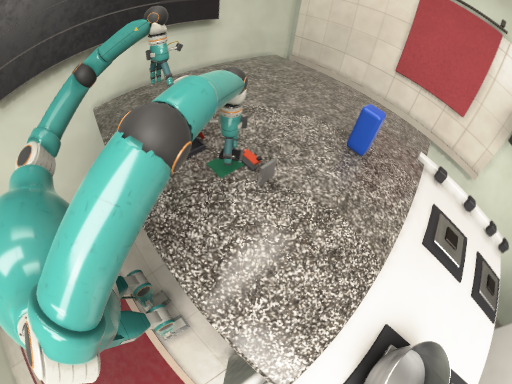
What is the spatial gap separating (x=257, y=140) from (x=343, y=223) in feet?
1.385

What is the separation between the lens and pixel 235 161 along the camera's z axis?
671mm

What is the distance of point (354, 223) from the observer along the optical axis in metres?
0.568

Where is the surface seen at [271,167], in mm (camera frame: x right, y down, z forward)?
(45, -71, 597)

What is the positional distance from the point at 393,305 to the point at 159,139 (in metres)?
0.660

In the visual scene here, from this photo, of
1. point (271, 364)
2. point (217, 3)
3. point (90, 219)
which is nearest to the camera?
point (90, 219)

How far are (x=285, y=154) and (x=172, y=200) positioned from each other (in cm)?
40.9

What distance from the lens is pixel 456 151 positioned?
3.280 ft

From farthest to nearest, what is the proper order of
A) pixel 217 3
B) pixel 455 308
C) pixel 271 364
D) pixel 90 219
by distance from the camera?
pixel 217 3 > pixel 455 308 > pixel 271 364 > pixel 90 219

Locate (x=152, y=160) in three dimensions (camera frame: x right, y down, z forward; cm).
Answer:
(-10.3, -3.1, 18.8)

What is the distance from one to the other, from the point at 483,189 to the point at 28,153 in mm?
2406

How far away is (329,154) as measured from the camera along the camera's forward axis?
2.462 feet

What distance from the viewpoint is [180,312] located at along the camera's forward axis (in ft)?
3.620

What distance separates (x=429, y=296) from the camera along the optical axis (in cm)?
44.3

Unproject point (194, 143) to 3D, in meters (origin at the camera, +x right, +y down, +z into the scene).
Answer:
(-0.220, -0.174, 0.709)

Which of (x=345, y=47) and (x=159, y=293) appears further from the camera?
(x=345, y=47)

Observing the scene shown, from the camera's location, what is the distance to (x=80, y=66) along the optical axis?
1.282ft

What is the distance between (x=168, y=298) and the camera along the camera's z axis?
1.127 m

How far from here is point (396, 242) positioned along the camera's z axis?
564 mm

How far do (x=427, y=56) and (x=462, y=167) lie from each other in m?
0.828

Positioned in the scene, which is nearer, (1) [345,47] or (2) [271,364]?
(2) [271,364]

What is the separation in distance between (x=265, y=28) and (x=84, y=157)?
66.18 inches

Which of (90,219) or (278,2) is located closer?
(90,219)
